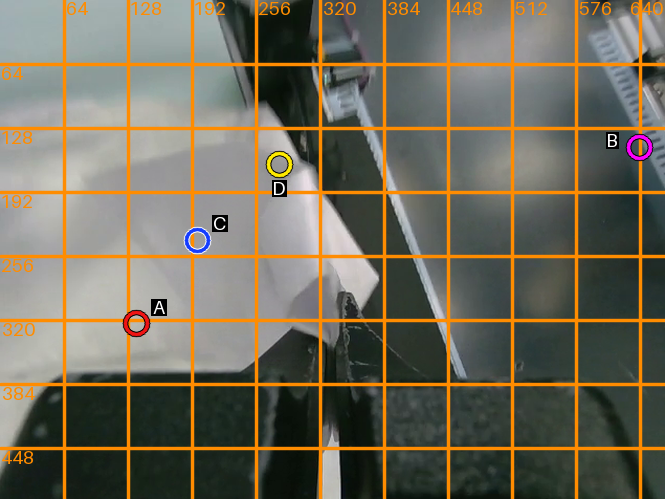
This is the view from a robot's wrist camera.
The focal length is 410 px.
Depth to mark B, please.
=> Roughly 51.1 cm.
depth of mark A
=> Roughly 38.6 cm.
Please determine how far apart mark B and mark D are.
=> Roughly 45.4 cm.
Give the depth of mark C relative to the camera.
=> Roughly 40.8 cm.
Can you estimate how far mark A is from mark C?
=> Roughly 9.6 cm.
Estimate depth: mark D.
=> Roughly 42.8 cm.
